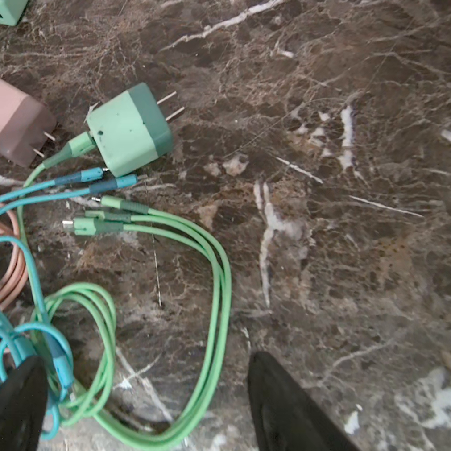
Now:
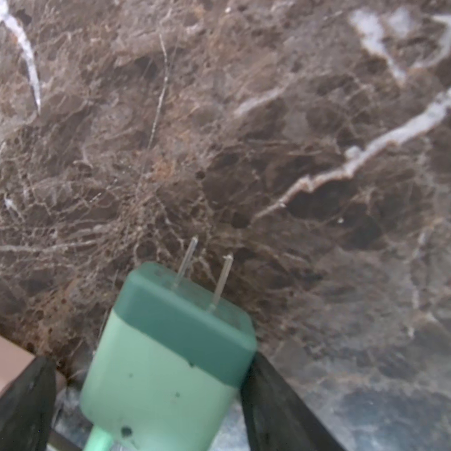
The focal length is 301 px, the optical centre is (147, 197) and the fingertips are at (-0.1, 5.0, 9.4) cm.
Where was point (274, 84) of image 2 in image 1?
out of view
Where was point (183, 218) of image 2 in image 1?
[127, 47]
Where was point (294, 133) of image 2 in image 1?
[185, 17]
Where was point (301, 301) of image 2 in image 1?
[172, 87]
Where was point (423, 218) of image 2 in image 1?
[229, 56]
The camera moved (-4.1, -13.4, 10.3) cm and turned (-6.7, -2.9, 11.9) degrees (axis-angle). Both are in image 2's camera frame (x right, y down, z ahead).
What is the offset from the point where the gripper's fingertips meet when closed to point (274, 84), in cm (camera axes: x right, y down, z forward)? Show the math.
Match in image 1: out of view, so can't triangulate
Depth by eye ≈ 10.6 cm
Right of the camera ≈ 4.5 cm
Down from the camera ≈ -3.7 cm
From the fingertips = (right, down, depth) - fingertips = (4.5, -3.7, 10.6) - (-0.1, 5.0, 9.4) = (4.6, -8.7, 1.2) cm
Is that point where the fingertips would close? no
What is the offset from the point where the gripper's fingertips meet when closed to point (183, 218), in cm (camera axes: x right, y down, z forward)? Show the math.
Match in image 1: (127, 47)
Lens distortion: small, but non-square pixels can throw off triangulation
Depth by eye ≈ 11.2 cm
Right of the camera = (x - centre x) * depth / focal length = (183 - 147) * 11.2 / 301 = 1.3 cm
Down from the camera = (y - centre y) * depth / focal length = (218 - 197) * 11.2 / 301 = 0.8 cm
From the fingertips = (right, down, depth) - fingertips = (1.3, 0.8, 11.2) - (-0.1, 5.0, 9.4) = (1.4, -4.2, 1.8) cm
Is that point where the fingertips would close? no
